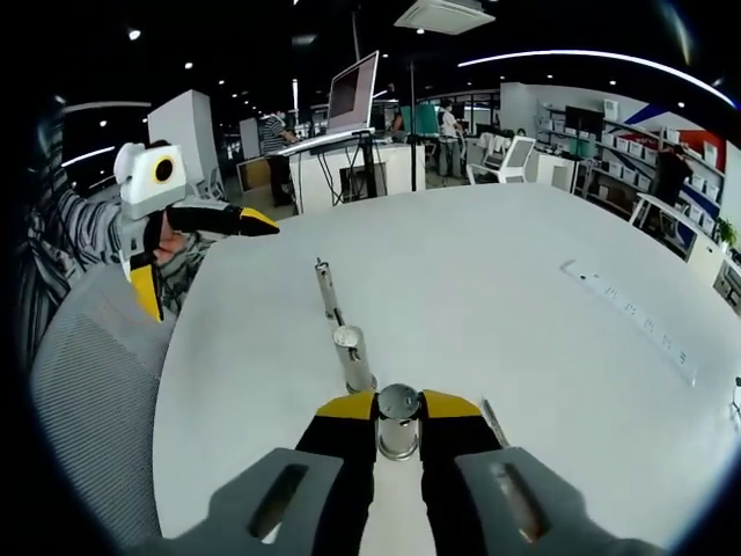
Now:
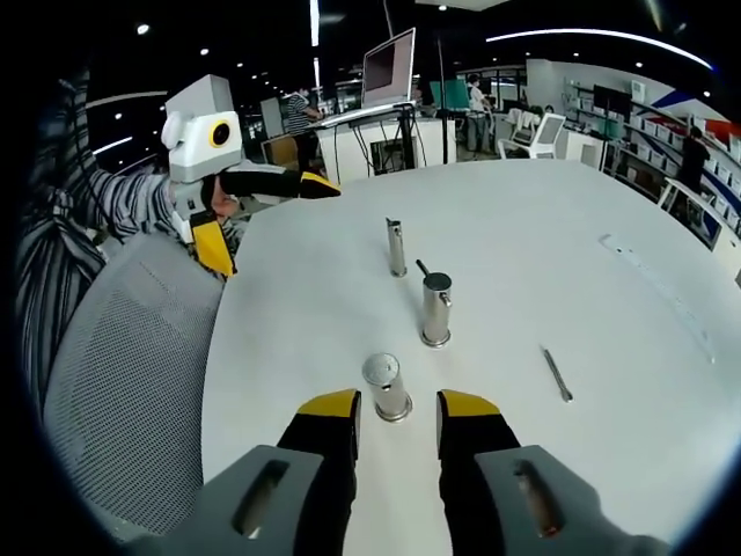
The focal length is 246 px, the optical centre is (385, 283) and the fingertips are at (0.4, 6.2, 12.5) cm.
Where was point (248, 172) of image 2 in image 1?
[193, 207]
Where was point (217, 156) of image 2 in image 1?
[161, 193]
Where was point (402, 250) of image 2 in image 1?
[333, 290]
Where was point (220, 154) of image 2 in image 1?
[164, 190]
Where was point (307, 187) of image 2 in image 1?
[247, 224]
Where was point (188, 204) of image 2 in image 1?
[131, 243]
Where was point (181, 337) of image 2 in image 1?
[138, 366]
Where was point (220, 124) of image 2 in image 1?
[163, 160]
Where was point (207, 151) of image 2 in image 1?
[152, 187]
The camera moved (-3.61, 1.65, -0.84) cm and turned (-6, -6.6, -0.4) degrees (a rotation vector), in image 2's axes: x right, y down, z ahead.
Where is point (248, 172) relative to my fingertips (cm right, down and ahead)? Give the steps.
Match in image 1: (193, 207)
Lens distortion: too large to triangulate
Depth ≈ 20.4 cm
Right of the camera ≈ -14.1 cm
Down from the camera ≈ -11.5 cm
From the fingertips = (right, down, depth) − fingertips = (-14.1, -11.5, 20.4) − (0.4, 6.2, 12.5) = (-14.5, -17.7, 7.9) cm
Between the fingers? no
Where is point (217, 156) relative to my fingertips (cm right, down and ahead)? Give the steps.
Match in image 1: (161, 193)
Lens distortion: too large to triangulate
Depth ≈ 16.4 cm
Right of the camera ≈ -15.6 cm
Down from the camera ≈ -11.7 cm
From the fingertips = (right, down, depth) − fingertips = (-15.6, -11.7, 16.4) − (0.4, 6.2, 12.5) = (-16.0, -17.9, 3.9) cm
Between the fingers? no
